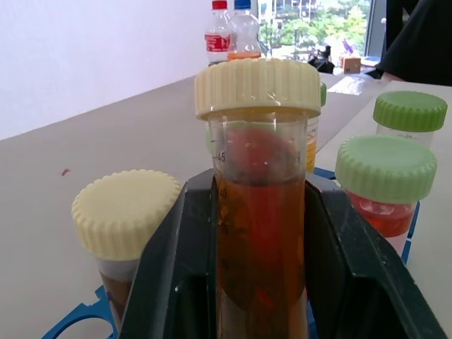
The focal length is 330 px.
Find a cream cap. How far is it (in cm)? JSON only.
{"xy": [121, 208], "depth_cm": 10.4}
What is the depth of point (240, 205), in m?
0.080
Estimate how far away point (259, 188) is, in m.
0.078
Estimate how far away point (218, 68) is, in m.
0.076
